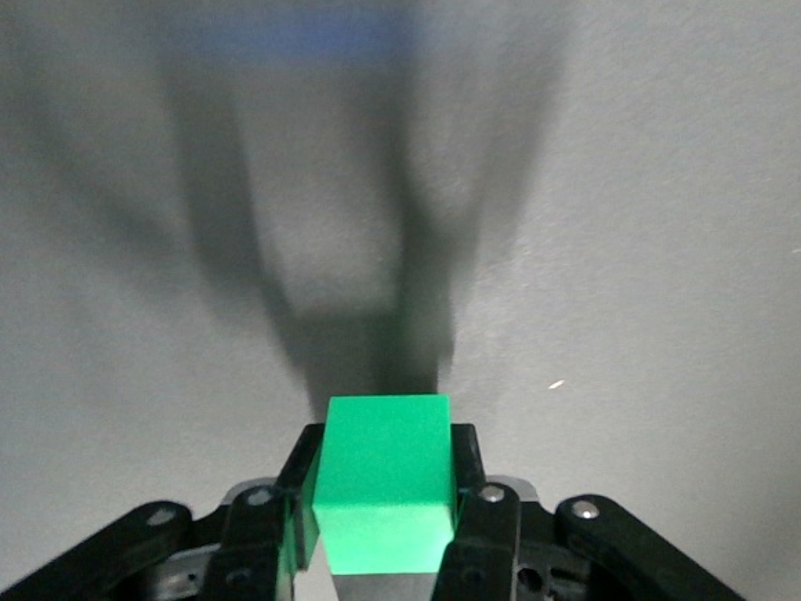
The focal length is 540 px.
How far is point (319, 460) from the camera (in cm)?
14.5
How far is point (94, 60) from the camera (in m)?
0.11
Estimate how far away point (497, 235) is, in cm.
14.2
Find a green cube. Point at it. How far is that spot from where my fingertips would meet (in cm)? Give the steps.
Where the fingertips would meet: pixel (390, 477), depth ≈ 16.4 cm
Green cube: pixel (384, 500), depth ≈ 12.7 cm
Ahead = object depth - fingertip depth = 12.7 - 16.4 = -3.7 cm
Right of the fingertips ≈ 0.1 cm
Down from the fingertips ≈ -0.9 cm
Distance = √(ahead² + right² + down²) = √((-3.7)² + 0.1² + (-0.9)²) = 3.8 cm
